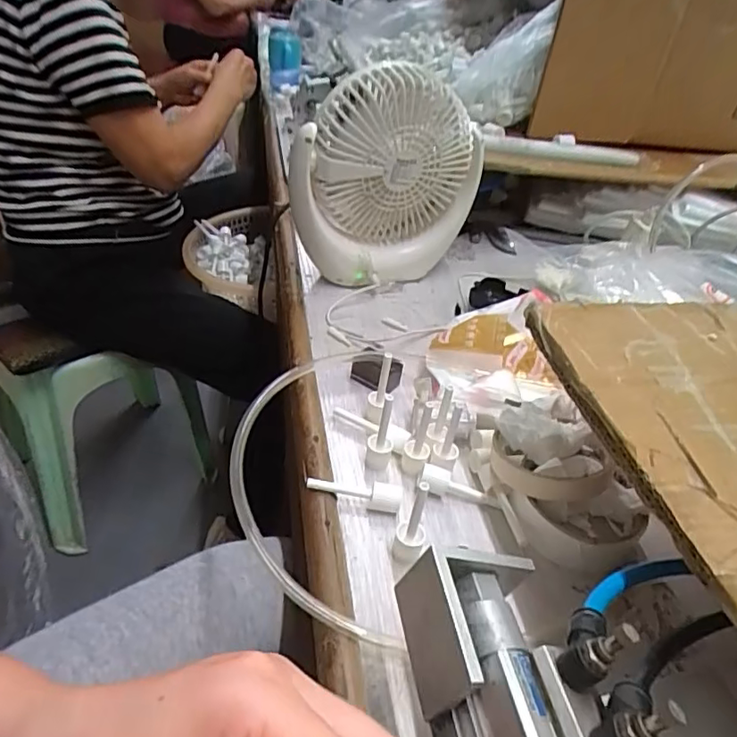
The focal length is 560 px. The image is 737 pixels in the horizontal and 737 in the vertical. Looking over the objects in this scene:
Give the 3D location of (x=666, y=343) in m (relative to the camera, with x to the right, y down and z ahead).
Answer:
(0.183, -0.016, 0.342)

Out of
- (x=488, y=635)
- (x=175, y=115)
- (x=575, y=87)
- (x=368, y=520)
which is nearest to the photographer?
(x=488, y=635)

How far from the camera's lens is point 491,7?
102.2cm

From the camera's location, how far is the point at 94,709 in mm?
152

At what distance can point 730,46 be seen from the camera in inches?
28.67

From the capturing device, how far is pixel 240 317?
924 mm

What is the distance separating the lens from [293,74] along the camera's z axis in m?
1.288

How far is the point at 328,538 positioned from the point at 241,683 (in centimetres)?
20.7

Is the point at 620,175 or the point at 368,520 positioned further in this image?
the point at 620,175

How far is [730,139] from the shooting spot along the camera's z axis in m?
0.809

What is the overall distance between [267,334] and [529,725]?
786 mm

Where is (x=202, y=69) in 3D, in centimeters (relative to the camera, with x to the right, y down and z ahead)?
(-28.2, -51.1, 95.5)

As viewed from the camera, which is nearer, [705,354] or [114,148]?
[705,354]

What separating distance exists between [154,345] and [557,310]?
71.2 cm

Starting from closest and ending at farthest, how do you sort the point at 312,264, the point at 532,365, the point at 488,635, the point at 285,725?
the point at 285,725, the point at 488,635, the point at 532,365, the point at 312,264

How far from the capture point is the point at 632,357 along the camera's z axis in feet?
1.080

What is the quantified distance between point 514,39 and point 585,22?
81 millimetres

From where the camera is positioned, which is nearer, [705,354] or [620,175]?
[705,354]

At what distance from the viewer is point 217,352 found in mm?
916

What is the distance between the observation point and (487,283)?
61.4 centimetres

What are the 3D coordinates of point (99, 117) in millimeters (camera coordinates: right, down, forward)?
(-349, -326, 725)

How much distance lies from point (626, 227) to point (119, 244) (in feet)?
2.313

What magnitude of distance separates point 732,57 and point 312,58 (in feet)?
3.118
